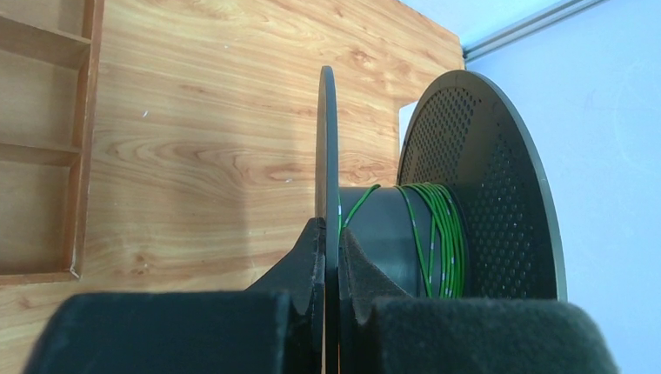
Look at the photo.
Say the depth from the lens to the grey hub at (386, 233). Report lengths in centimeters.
It's 16.6cm away.
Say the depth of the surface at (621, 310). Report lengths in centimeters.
It's 68.5cm away.
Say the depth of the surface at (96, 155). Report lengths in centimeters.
It's 30.8cm away.
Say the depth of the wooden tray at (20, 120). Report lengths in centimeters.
It's 27.6cm away.
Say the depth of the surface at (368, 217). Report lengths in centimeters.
It's 16.8cm away.
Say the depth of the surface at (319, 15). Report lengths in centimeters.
It's 53.1cm away.
